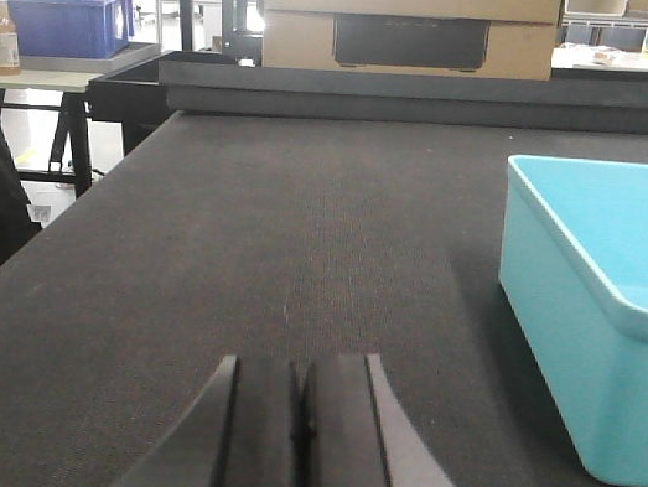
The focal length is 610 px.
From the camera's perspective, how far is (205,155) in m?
0.81

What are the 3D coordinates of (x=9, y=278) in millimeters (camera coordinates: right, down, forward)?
(-247, 27, 472)

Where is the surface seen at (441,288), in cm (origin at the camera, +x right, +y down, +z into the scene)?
(9.3, 3.5, 49.4)

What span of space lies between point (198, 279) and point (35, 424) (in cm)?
18.2

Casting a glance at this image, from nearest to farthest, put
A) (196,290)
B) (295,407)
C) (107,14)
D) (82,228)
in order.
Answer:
(295,407) < (196,290) < (82,228) < (107,14)

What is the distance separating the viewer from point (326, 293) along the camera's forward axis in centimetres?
47.8

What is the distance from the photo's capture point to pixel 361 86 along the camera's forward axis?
0.98 meters

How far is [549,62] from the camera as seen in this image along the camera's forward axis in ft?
3.18

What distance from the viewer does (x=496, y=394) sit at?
0.38 m

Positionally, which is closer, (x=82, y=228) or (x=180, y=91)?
(x=82, y=228)

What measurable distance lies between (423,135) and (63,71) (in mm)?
1047

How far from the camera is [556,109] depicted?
976mm

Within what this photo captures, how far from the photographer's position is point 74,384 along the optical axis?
358mm

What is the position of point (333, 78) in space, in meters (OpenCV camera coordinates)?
(0.016, -0.266, 0.983)

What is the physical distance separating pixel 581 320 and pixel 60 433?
0.904 ft

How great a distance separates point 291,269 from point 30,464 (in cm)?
25.7

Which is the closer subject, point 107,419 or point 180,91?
point 107,419

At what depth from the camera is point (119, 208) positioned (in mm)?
622

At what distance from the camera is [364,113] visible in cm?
99.9

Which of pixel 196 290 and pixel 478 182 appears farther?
pixel 478 182

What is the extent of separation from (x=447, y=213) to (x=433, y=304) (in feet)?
0.64

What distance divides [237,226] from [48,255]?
0.562ft

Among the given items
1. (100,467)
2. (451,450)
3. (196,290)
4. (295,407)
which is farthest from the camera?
(196,290)
